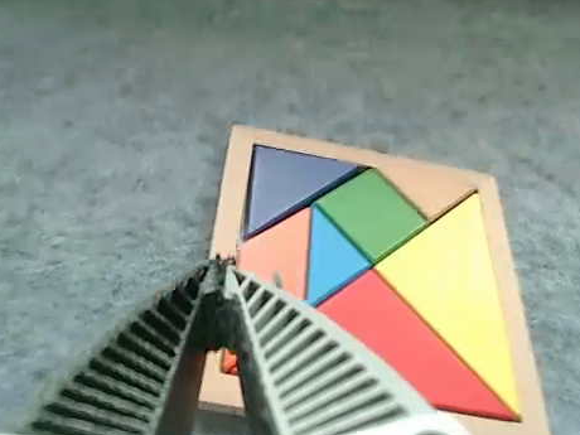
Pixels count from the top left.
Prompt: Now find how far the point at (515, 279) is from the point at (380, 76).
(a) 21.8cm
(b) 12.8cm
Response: (b) 12.8cm

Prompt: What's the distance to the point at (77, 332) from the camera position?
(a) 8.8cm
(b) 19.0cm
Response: (b) 19.0cm

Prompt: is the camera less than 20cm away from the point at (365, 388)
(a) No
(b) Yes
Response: (b) Yes

